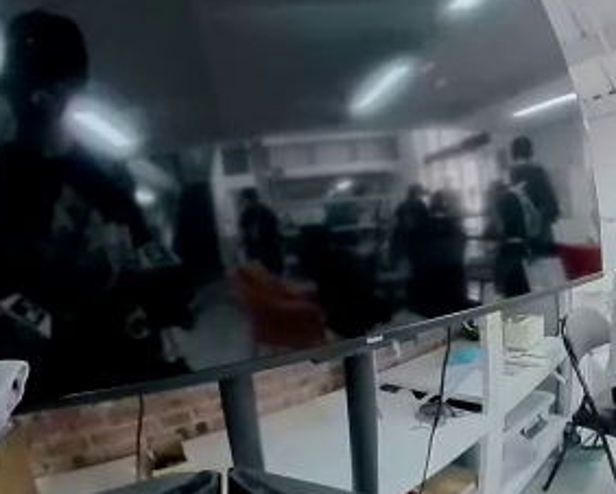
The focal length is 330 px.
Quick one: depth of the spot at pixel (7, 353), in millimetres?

235

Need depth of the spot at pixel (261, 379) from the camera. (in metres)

1.241

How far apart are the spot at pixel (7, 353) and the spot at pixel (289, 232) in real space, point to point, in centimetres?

33.3

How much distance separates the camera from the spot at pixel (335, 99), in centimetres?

40.0

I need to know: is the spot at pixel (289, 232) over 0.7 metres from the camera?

No

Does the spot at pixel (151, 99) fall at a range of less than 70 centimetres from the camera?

Yes

